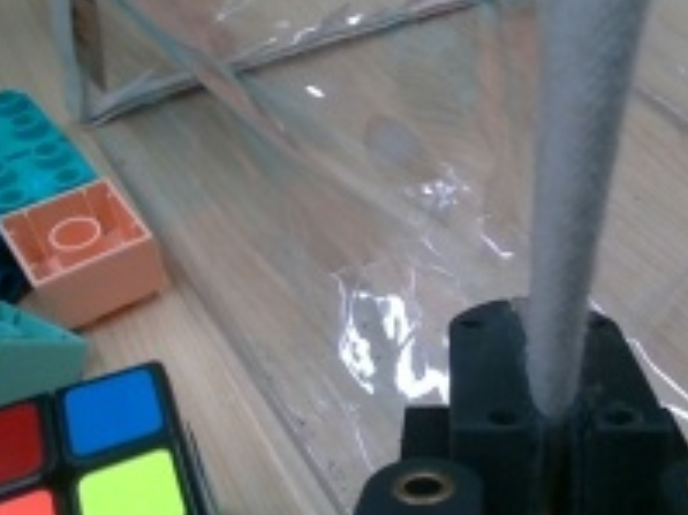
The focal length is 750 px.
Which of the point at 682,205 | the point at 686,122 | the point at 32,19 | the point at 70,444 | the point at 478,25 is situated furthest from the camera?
the point at 32,19

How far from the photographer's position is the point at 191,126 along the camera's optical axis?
29.1cm

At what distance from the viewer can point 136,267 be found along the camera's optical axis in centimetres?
22.1

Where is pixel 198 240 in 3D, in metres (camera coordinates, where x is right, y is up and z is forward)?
(-0.044, 0.005, 0.247)

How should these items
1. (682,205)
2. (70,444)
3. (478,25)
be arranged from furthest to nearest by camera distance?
1. (478,25)
2. (682,205)
3. (70,444)

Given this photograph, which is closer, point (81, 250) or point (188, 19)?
point (81, 250)

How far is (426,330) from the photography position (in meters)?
0.213

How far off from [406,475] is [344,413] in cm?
12.8

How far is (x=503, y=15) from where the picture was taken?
1.105ft

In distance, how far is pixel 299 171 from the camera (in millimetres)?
268

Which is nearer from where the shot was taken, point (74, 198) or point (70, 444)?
point (70, 444)

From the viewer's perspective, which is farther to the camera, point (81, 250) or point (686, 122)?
point (686, 122)

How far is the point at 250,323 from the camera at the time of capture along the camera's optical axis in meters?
0.221

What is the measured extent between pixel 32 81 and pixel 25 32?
0.136 feet

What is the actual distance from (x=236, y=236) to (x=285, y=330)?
1.70 inches

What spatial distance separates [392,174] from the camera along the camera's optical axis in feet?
0.861

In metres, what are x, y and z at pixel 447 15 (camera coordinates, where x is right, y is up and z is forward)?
(0.047, 0.107, 0.338)

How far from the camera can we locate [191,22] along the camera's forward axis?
34.6 centimetres

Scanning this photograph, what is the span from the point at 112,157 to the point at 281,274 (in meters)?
0.085

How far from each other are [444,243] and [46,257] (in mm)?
114

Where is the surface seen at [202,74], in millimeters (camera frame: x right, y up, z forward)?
(-52, 69, 305)

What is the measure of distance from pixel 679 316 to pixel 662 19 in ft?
0.602

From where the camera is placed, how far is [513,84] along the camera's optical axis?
299 millimetres
